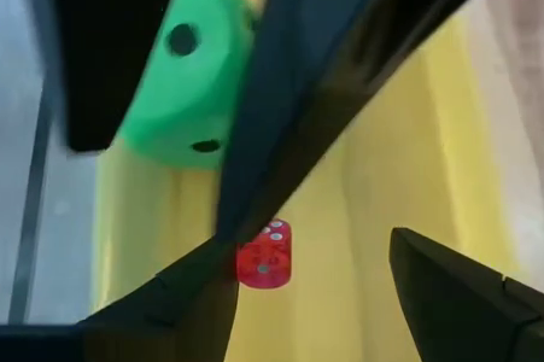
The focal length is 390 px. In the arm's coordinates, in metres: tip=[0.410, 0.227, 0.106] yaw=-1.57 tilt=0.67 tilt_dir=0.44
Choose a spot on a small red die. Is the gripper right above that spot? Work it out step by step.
Small red die: at (263, 256)
Where the gripper would land: (318, 241)
Offset right in the image ≈ -0.012 m
Offset up in the image ≈ -0.004 m
Image right, in the arm's axes = (cos(yaw), sin(yaw)) = (cos(-1.57), sin(-1.57)) = (0.001, -1.000)
Image up, in the arm's axes = (-sin(yaw), cos(yaw)) = (1.000, 0.001)
Move = offset right × image right + offset up × image up = -0.012 × (0.001, -1.000) + (-0.004) × (1.000, 0.001) = (-0.004, 0.012) m
Target = tip + move = (0.410, 0.227) + (-0.004, 0.012) = (0.406, 0.239) m
Distance to move = √((-0.004)² + 0.012²) = 0.013 m
Lined up (within 0.02 m)? 0.013 < 0.02, so yes
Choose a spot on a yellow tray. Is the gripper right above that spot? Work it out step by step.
Yellow tray: at (403, 174)
Where the gripper would land: (318, 241)
Offset right in the image ≈ 0.021 m
Offset up in the image ≈ 0.046 m
Image right, in the arm's axes = (cos(yaw), sin(yaw)) = (cos(-1.57), sin(-1.57)) = (0.001, -1.000)
Image up, in the arm's axes = (-sin(yaw), cos(yaw)) = (1.000, 0.001)
Move = offset right × image right + offset up × image up = 0.021 × (0.001, -1.000) + 0.046 × (1.000, 0.001) = (0.046, -0.021) m
Target = tip + move = (0.410, 0.227) + (0.046, -0.021) = (0.456, 0.206) m
Distance to move = √(0.046² + (-0.021)²) = 0.051 m
Lined up (within 0.02 m)? 0.051 ≥ 0.02, so no
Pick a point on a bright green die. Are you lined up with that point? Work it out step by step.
Bright green die: at (175, 128)
Where the gripper would land: (318, 241)
Offset right in the image ≈ -0.082 m
Offset up in the image ≈ 0.060 m
Image right, in the arm's axes = (cos(yaw), sin(yaw)) = (cos(-1.57), sin(-1.57)) = (0.001, -1.000)
Image up, in the arm's axes = (-sin(yaw), cos(yaw)) = (1.000, 0.001)
Move = offset right × image right + offset up × image up = -0.082 × (0.001, -1.000) + 0.060 × (1.000, 0.001) = (0.060, 0.082) m
Target = tip + move = (0.410, 0.227) + (0.060, 0.082) = (0.470, 0.309) m
Distance to move = √(0.060² + 0.082²) = 0.102 m
Lined up (within 0.02 m)? 0.102 ≥ 0.02, so no
